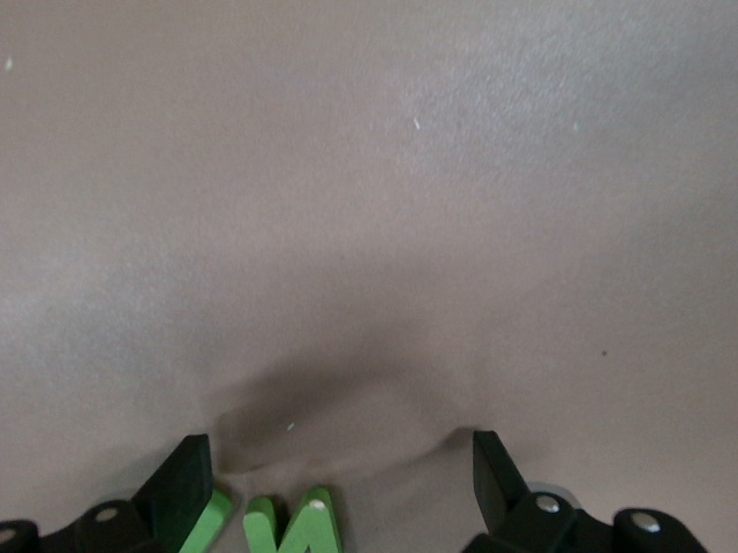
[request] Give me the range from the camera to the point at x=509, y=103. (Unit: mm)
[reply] 137 mm
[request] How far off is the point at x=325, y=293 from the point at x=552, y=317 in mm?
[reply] 75 mm
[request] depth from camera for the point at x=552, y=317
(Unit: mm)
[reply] 146 mm
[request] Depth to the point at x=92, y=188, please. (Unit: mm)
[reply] 141 mm
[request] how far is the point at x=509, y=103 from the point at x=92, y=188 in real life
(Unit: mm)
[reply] 134 mm
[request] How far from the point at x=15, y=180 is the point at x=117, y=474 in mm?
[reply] 104 mm
